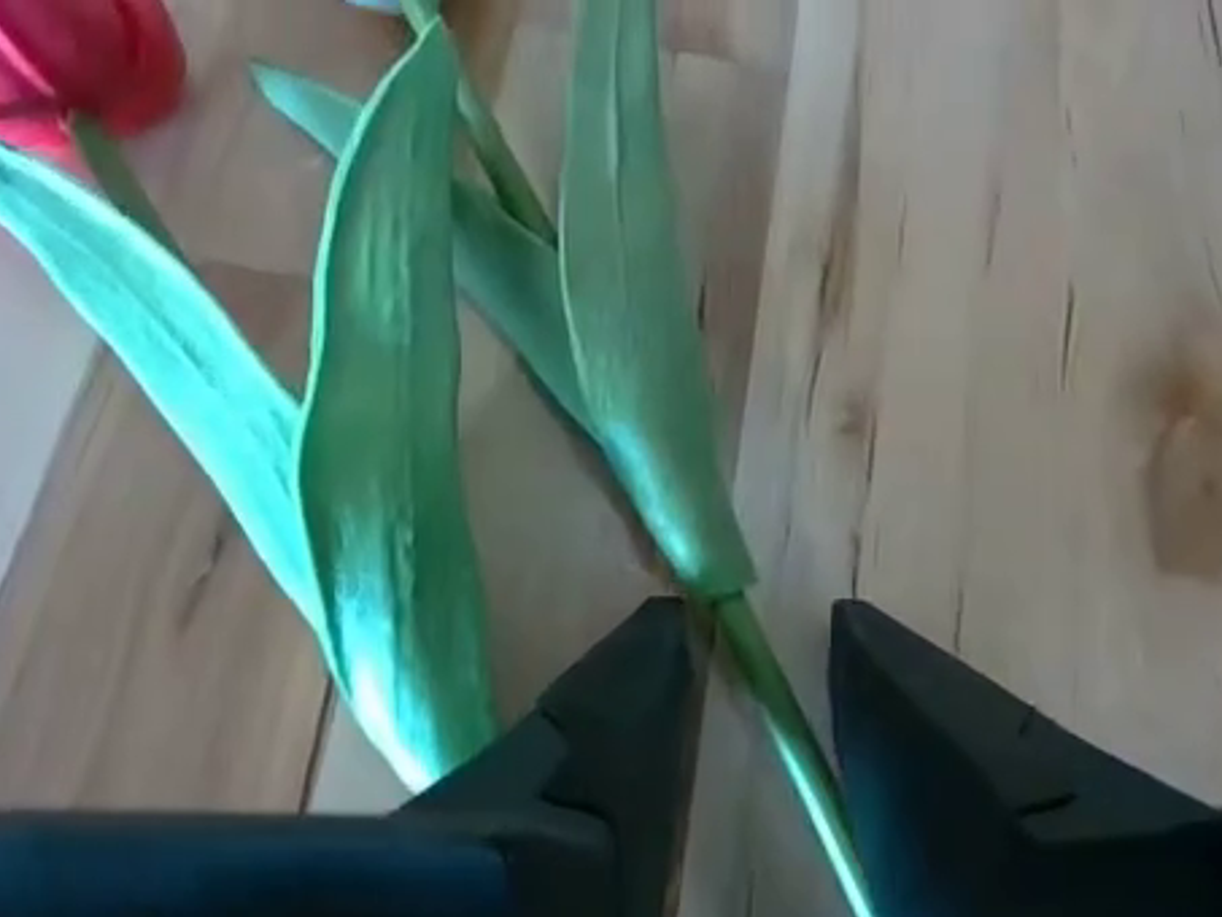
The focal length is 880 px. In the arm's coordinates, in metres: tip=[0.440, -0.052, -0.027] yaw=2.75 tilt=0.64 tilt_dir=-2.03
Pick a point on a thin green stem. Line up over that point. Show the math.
Thin green stem: at (780, 707)
Spot straight below the gripper: (766, 645)
Offset right in the image: about -0.001 m
Offset up in the image: about -0.008 m
Image right, in the arm's axes = (cos(yaw), sin(yaw)) = (cos(2.75), sin(2.75)) = (-0.924, 0.382)
Image up, in the arm's axes = (-sin(yaw), cos(yaw)) = (-0.382, -0.924)
Move = offset right * image right + offset up * image up = -0.001 * (-0.924, 0.382) + (-0.008) * (-0.382, -0.924) = (0.004, 0.007) m
Goal = tip + move = (0.440, -0.052) + (0.004, 0.007) = (0.444, -0.045) m
Distance to move = sqrt(0.004^2 + 0.007^2) = 0.008 m
Lined up before moving (within 0.02 m)? 0.008 < 0.02, so yes
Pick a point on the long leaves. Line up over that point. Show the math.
Long leaves: at (387, 459)
Spot straight below the gripper: (766, 645)
Offset right in the image: about -0.041 m
Offset up in the image: about 0.016 m
Image right, in the arm's axes = (cos(yaw), sin(yaw)) = (cos(2.75), sin(2.75)) = (-0.924, 0.382)
Image up, in the arm's axes = (-sin(yaw), cos(yaw)) = (-0.382, -0.924)
Move = offset right * image right + offset up * image up = -0.041 * (-0.924, 0.382) + 0.016 * (-0.382, -0.924) = (0.032, -0.030) m
Goal = tip + move = (0.440, -0.052) + (0.032, -0.030) = (0.472, -0.082) m
Distance to move = sqrt(0.032^2 + (-0.030)^2) = 0.044 m
Lined up before moving (within 0.02 m)? 0.044 >= 0.02, so no
